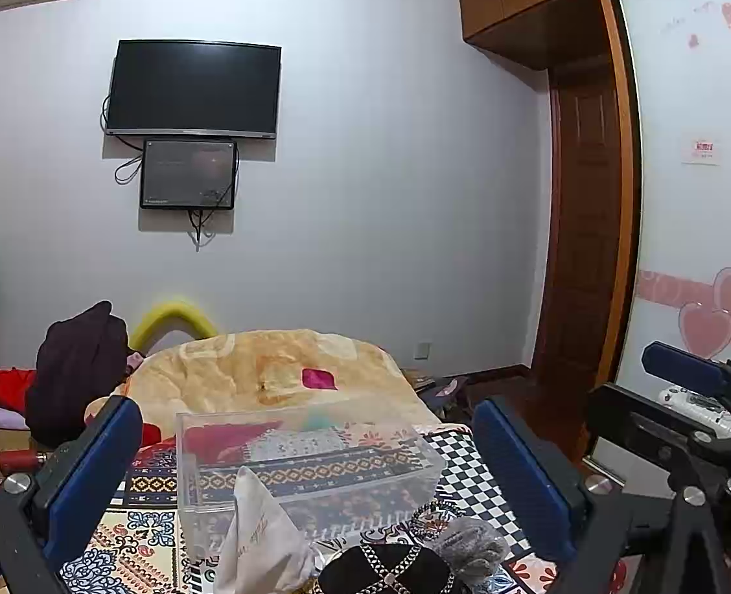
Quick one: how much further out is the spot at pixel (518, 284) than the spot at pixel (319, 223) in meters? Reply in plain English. 0.63 metres behind.
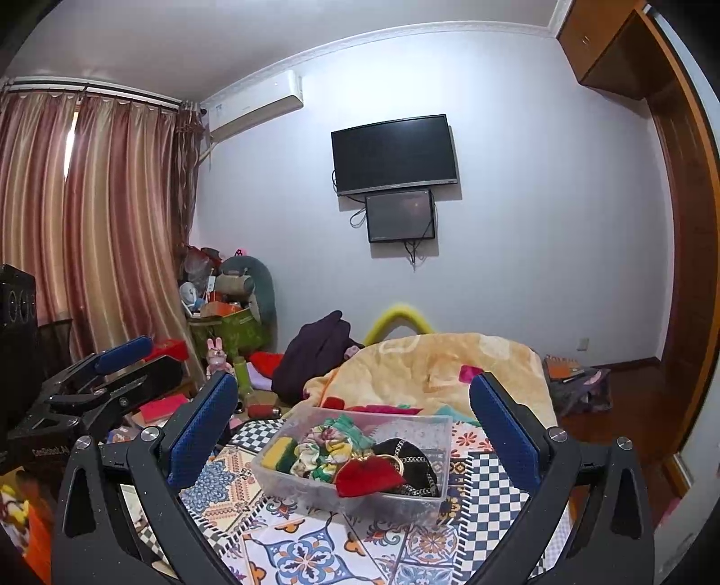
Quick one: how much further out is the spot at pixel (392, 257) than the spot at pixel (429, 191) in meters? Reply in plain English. 0.23 metres behind.
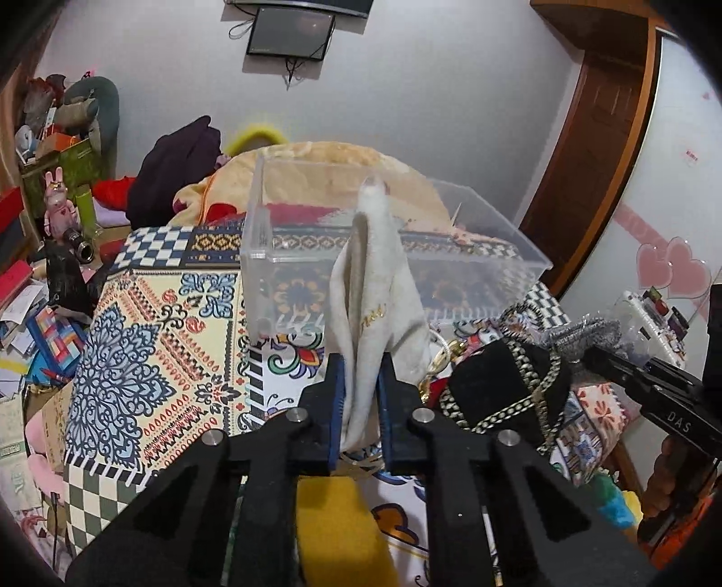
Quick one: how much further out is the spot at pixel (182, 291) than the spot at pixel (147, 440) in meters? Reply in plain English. 0.09 metres behind.
